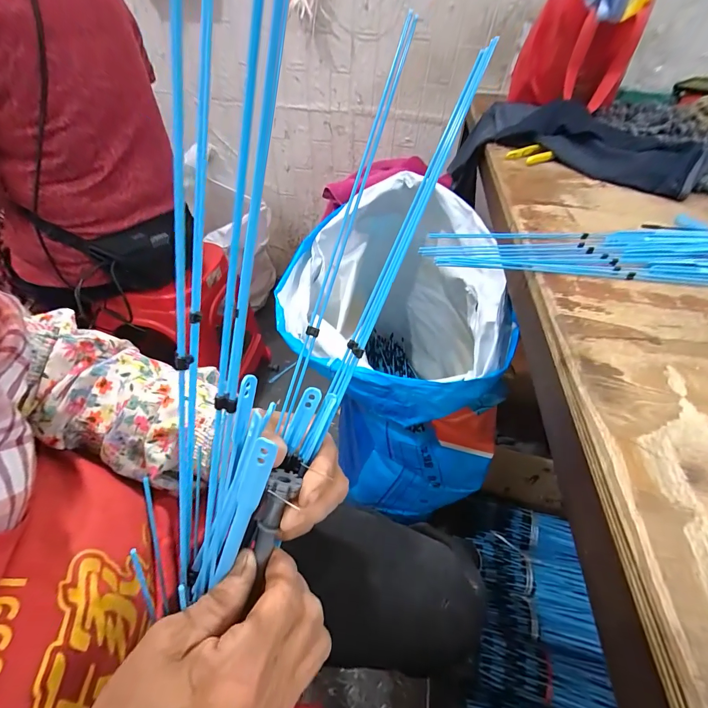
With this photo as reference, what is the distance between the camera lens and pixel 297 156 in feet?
4.417

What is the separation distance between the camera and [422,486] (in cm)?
60.2

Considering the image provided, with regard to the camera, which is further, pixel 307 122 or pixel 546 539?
pixel 307 122

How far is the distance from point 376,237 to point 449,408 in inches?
16.97

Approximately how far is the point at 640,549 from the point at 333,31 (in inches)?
53.88

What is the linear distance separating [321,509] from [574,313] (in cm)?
26.5

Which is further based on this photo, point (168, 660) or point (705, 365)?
point (705, 365)

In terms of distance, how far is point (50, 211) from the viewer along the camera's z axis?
0.621 meters

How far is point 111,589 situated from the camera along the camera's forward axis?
0.223 m

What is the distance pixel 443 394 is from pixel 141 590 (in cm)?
34.4

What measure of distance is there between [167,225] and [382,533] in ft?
2.451

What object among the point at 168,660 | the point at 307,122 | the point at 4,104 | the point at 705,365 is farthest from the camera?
the point at 307,122

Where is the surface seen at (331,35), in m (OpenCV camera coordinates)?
(-0.068, -0.958, 1.041)

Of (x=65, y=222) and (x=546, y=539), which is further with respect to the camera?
(x=546, y=539)

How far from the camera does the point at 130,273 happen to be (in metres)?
0.725

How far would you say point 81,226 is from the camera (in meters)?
0.658

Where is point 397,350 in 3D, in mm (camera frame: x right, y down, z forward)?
(129, -11, 1021)

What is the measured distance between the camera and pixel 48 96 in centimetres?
53.5

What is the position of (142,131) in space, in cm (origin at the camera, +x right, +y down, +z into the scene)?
(-40.0, -41.9, 65.4)

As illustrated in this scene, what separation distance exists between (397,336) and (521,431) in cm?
46.4

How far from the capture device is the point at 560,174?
1.897 feet

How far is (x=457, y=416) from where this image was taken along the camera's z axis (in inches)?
20.76

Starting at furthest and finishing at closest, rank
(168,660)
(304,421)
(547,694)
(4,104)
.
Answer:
1. (547,694)
2. (4,104)
3. (304,421)
4. (168,660)
